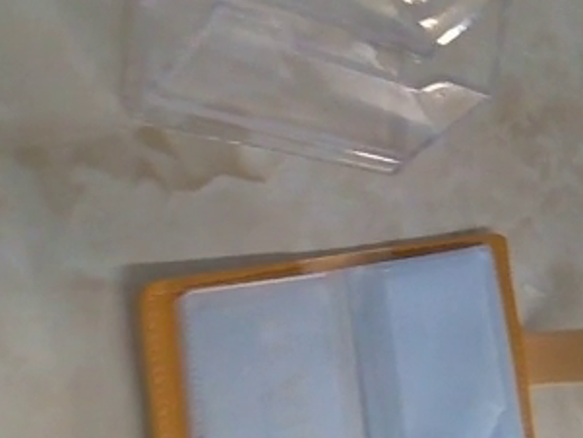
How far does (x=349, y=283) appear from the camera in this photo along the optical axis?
0.812 ft

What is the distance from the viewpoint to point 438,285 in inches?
10.64

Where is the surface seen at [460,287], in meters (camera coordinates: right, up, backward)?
(0.060, -0.025, -0.277)

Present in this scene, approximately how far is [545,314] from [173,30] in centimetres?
19.3

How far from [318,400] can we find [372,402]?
0.88 inches

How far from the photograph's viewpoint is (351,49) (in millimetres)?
271

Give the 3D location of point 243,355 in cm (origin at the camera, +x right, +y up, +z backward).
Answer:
(-1.4, -3.9, -21.9)

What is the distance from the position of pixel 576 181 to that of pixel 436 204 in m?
0.091

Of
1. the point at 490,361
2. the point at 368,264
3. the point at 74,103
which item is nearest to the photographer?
the point at 74,103

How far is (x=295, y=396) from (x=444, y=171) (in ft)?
0.368

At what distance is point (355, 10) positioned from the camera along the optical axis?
0.274 m

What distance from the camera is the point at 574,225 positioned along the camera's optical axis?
1.113ft

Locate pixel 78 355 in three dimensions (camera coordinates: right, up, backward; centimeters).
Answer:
(-5.6, -3.6, -19.8)

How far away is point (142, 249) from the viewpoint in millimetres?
214

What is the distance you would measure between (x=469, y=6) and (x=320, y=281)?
12.9 centimetres

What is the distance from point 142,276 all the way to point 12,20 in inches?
3.03

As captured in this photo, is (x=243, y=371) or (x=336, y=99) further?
(x=336, y=99)

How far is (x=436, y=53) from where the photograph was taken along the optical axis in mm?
296

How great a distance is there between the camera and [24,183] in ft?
0.642

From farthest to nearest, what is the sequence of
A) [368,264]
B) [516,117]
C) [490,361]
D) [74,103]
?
[516,117]
[490,361]
[368,264]
[74,103]

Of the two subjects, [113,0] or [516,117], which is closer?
[113,0]

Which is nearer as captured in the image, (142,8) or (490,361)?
(142,8)

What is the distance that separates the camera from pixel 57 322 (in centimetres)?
19.6
